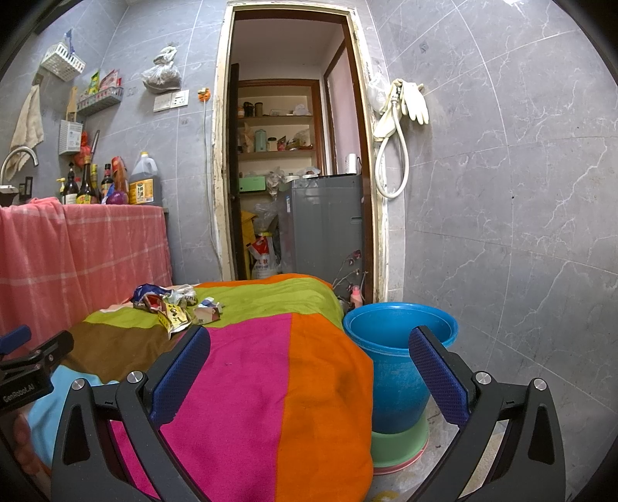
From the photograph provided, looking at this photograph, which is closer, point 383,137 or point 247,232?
point 383,137

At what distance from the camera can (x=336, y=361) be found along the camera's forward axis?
0.262 meters

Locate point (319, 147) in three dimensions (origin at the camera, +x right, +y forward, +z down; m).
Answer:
(0.122, 2.135, -1.064)

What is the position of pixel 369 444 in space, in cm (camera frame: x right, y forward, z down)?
(6.3, 17.9, 19.0)

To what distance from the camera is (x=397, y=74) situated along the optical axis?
0.852 meters

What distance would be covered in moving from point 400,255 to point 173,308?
40.05 inches

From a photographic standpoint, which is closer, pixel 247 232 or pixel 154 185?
pixel 154 185

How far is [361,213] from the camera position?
1.441 metres

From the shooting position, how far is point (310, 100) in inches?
83.03

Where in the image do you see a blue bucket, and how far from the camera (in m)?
[397,363], 0.390 m

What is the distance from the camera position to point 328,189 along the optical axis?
4.504 feet

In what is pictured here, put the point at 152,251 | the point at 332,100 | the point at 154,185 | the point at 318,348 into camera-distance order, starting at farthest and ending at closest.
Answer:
1. the point at 332,100
2. the point at 154,185
3. the point at 152,251
4. the point at 318,348

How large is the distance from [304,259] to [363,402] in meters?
1.191

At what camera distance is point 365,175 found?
1.112 metres

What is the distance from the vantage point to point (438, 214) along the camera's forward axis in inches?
32.53

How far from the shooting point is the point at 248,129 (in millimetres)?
2028

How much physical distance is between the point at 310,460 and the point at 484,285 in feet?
2.449

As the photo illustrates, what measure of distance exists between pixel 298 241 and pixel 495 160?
1094mm
